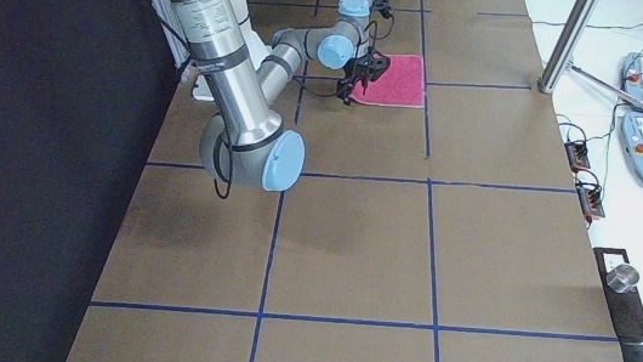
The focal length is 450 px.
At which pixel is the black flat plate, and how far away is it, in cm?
(627, 310), 106.6 cm
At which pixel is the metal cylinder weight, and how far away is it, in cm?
(621, 278), 107.7 cm
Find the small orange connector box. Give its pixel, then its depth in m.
(576, 151), 1.380 m
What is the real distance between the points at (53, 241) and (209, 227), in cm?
34.6
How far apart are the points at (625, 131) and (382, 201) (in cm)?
87.3
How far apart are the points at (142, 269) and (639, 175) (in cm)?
143.5
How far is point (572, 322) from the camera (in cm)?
101.0
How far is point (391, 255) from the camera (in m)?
1.108
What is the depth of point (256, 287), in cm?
105.7
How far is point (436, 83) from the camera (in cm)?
146.3
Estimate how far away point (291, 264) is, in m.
1.093
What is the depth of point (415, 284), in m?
1.063
